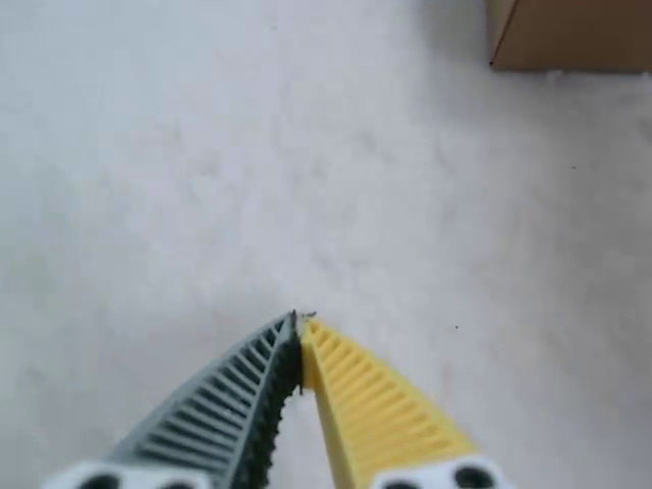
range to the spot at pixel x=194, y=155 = 0.19 m
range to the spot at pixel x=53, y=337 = 0.17 m
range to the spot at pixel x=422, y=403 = 0.09 m
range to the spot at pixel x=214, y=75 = 0.20 m
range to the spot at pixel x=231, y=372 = 0.10 m
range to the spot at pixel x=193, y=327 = 0.16 m
